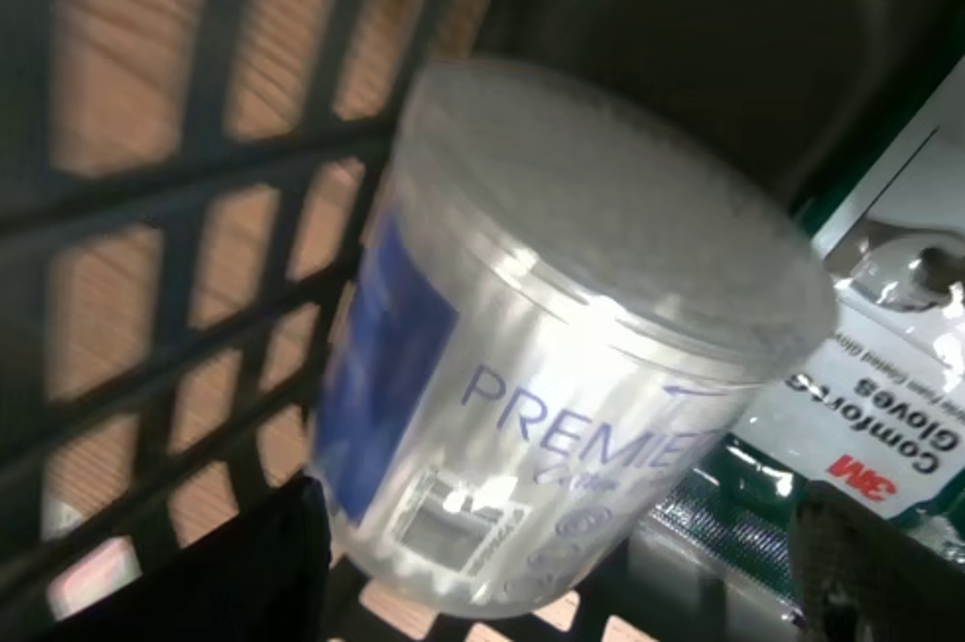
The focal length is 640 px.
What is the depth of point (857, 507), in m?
0.082
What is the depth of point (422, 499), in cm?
10.7
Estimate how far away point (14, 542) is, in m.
0.095
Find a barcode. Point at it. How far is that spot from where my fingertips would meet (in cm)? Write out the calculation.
Where the fingertips would meet: at (551, 515), depth ≈ 9.5 cm
Barcode: at (450, 530), depth ≈ 10.9 cm
Ahead = object depth − fingertip depth = 10.9 − 9.5 = 1.4 cm
Right of the fingertips ≈ -1.7 cm
Down from the fingertips ≈ 0.7 cm
Distance = √(ahead² + right² + down²) = √(1.4² + (-1.7)² + 0.7²) = 2.3 cm
